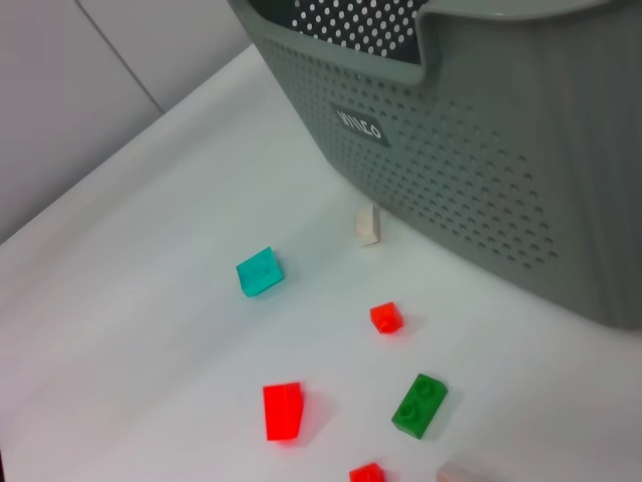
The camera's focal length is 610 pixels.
[request] Quick one: depth of point (586, 170)? Answer in metres. No need to be exact. Number only.
[reply] 0.23
[request] Quick one: depth of point (80, 258)? Answer in metres. No need to be exact. Number only.
[reply] 0.62
[request] Quick one: depth of point (88, 67)? Answer in metres. No need to be exact. Number only.
[reply] 0.72
[request] Quick one: depth of point (411, 168)? Answer in metres. No need to be exact. Number only.
[reply] 0.34
[request] Quick one: depth of point (256, 189)? Answer in metres. No need to be exact. Number only.
[reply] 0.56
[request] Quick one: depth of point (112, 268)? Answer in metres. No need to be exact. Number only.
[reply] 0.58
[request] Say how far point (256, 189) is from point (88, 67). Answer in metres. No need to be exact. Number only.
[reply] 0.31
[request] Distance of point (179, 335) from the lens? Answer in metres. No need to be exact. Number only.
[reply] 0.47
